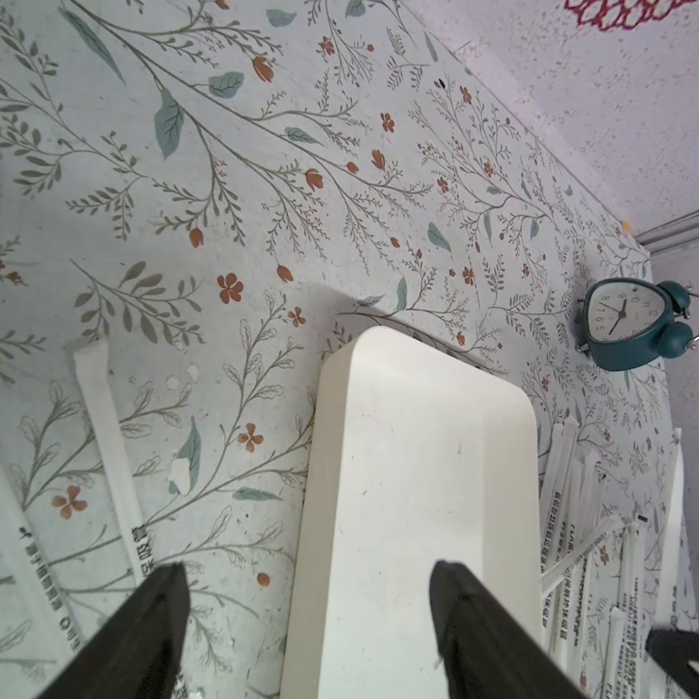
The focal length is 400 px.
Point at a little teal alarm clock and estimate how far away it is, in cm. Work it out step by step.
Position in the image: (630, 332)
Edges: (647, 282), (647, 362)
Apparent size = 362 - 282 = 80 px
Physical size ≈ 8.3 cm
Depth = focal length * physical size / apparent size = 400 * 8.3 / 80 = 41.5 cm
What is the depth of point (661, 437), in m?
0.573
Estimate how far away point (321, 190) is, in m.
0.280
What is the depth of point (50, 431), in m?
0.169
